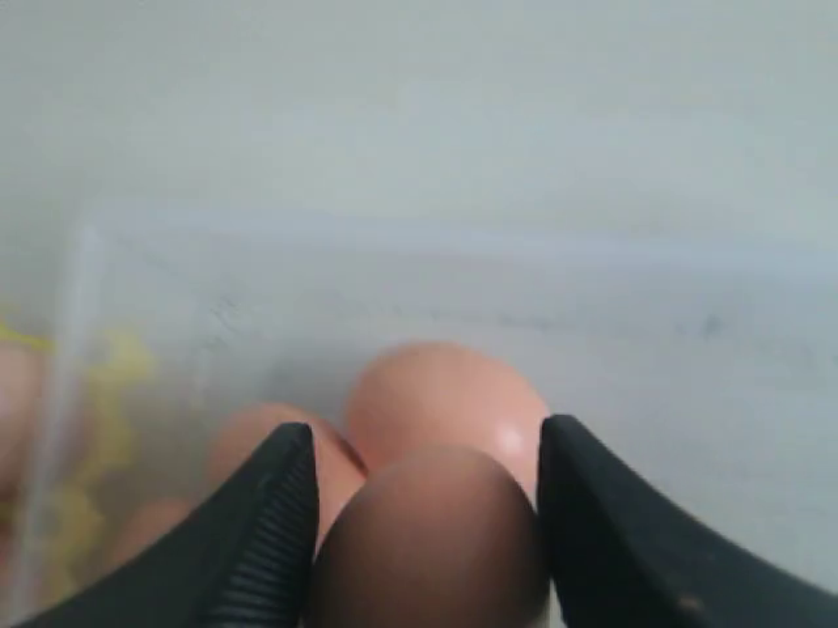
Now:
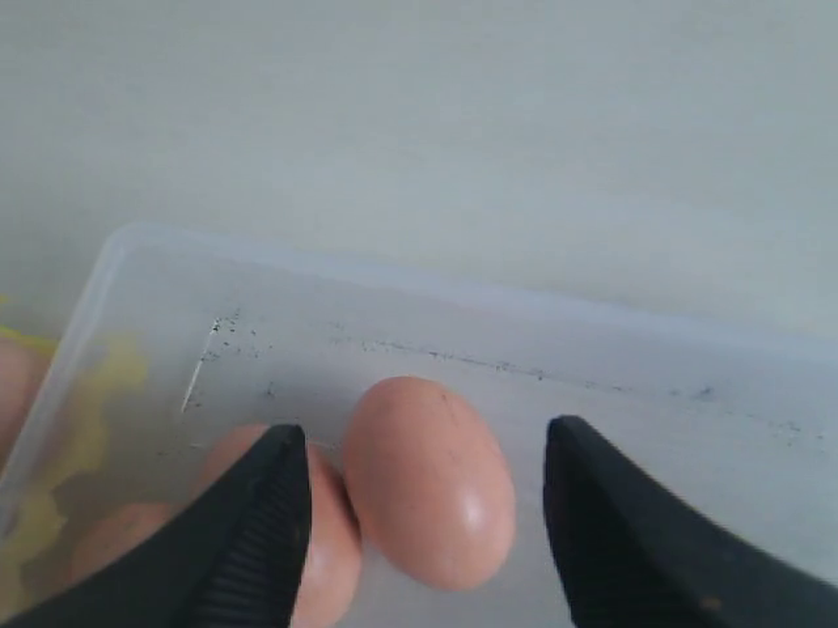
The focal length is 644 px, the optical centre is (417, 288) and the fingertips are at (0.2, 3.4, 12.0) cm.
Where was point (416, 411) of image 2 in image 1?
[418, 375]
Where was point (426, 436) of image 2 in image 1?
[431, 401]
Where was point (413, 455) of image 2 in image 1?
[419, 423]
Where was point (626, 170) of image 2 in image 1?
[625, 80]
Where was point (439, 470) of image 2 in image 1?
[448, 437]
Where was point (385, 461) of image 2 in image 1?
[391, 431]
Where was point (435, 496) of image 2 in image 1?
[445, 463]
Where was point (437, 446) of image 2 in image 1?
[445, 413]
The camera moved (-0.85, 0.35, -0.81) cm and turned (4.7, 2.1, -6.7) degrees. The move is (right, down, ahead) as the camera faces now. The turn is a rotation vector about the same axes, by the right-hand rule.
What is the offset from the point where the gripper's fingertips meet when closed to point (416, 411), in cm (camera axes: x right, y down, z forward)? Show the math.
Same point in image 1: (418, 375)
Lens distortion: small
Without the rotation = (418, 375) rotated by (-4.7, -2.1, 6.7) degrees = (381, 428)
Parallax in x = 381 − 416 = -35 px
Pixels from centre = 381 − 417 = -36 px
Depth = (focal length × move right − pixels from centre × move ahead) ÷ parallax = (644 × (-0.85) − (-36) × (-0.81)) ÷ (-35) = (-547.4 − 29.16) ÷ (-35) = -576.56 ÷ (-35) = 16.5 cm
Right of the camera = (x − centre x) × depth ÷ focal length = (416 − 417) × 16.5 ÷ 644 = 0.0 cm
Down from the camera = (y − centre y) × depth ÷ focal length = (411 − 288) × 16.5 ÷ 644 = 3.2 cm
Offset = (right, down, depth) − fingertips = (0.0, 3.2, 16.5) − (0.2, 3.4, 12.0) = (-0.2, -0.2, 4.5) cm
If I closed now, would that point be between the fingertips? no
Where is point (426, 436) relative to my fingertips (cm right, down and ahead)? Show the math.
Same point in image 1: (431, 401)
Lens distortion: small
Without the rotation = (431, 401) rotated by (-4.7, -2.1, 6.7) degrees = (391, 456)
Parallax in x = 391 − 426 = -35 px
Pixels from centre = 391 − 417 = -26 px
Depth = (focal length × move right − pixels from centre × move ahead) ÷ parallax = (644 × (-0.85) − (-26) × (-0.81)) ÷ (-35) = (-547.4 − 21.06) ÷ (-35) = -568.46 ÷ (-35) = 16.2 cm
Right of the camera = (x − centre x) × depth ÷ focal length = (426 − 417) × 16.2 ÷ 644 = 0.2 cm
Down from the camera = (y − centre y) × depth ÷ focal length = (436 − 288) × 16.2 ÷ 644 = 3.7 cm
Offset = (right, down, depth) − fingertips = (0.2, 3.7, 16.2) − (0.2, 3.4, 12.0) = (0.0, 0.3, 4.2) cm
If I closed now, would that point be between the fingertips? no
